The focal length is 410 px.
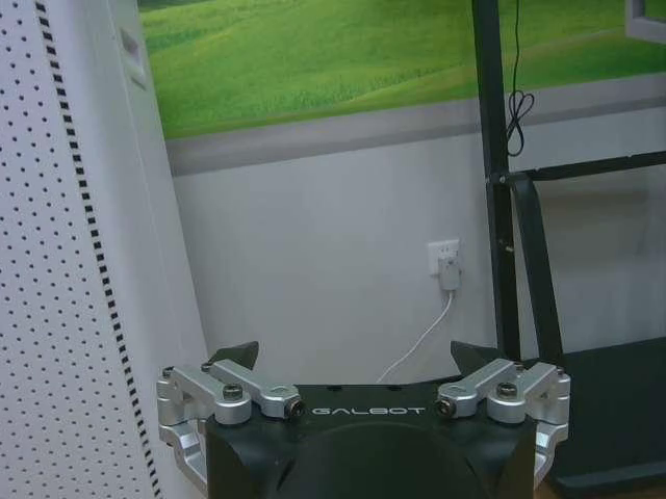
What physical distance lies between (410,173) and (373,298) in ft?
1.097

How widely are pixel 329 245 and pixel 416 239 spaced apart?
0.739 feet

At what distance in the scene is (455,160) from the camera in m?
1.032

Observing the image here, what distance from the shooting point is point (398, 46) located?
3.200 feet

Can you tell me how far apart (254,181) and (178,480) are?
2.168ft

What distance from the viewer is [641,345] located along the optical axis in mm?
1097

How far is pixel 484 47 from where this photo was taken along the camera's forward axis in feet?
2.857

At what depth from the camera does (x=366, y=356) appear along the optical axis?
3.589 feet

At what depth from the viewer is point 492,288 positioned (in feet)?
3.588

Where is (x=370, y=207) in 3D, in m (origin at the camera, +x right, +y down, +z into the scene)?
(0.094, -0.120, 1.032)

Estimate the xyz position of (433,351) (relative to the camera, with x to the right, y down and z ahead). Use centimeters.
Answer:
(27.0, 26.2, 110.8)

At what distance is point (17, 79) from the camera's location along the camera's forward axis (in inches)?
16.94

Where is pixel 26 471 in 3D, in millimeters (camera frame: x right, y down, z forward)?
(-372, 263, 496)

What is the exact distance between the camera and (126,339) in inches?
19.43

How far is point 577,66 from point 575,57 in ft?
0.066

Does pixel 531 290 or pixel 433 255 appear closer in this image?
pixel 531 290

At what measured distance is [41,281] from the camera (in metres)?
0.463

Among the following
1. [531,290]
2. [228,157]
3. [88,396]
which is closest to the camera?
[88,396]

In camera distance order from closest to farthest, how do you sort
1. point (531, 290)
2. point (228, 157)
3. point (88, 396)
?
point (88, 396) → point (531, 290) → point (228, 157)

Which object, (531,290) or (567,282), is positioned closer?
(531,290)

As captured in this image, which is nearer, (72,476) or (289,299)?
(72,476)

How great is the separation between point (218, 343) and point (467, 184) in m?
0.754

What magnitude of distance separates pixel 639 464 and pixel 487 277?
1.662ft
